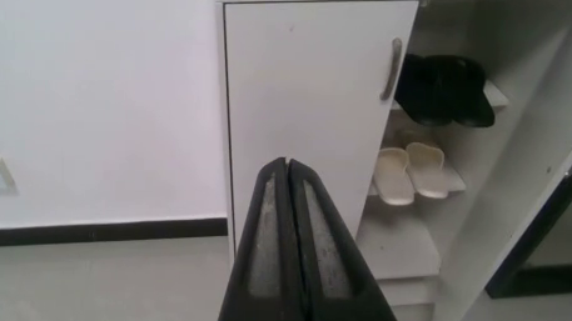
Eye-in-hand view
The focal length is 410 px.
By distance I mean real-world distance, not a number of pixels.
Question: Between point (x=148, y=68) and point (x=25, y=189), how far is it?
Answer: The distance of point (x=25, y=189) from point (x=148, y=68) is about 54.4 centimeters.

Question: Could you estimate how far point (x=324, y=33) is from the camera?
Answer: Point (x=324, y=33) appears at a camera distance of 61.8 centimeters.

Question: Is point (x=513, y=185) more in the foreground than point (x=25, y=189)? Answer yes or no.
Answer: yes

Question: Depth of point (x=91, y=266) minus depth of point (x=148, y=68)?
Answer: Subtracting the depth of point (x=148, y=68) from that of point (x=91, y=266) gives 25.3 centimeters.

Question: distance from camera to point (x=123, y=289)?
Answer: Point (x=123, y=289) is at a depth of 115.2 centimeters.

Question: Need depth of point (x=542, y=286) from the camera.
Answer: The distance from the camera to point (x=542, y=286) is 121.7 centimeters.

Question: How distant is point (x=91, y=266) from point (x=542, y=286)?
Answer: As the crow flies, point (x=542, y=286) to point (x=91, y=266) is 133.8 centimeters.

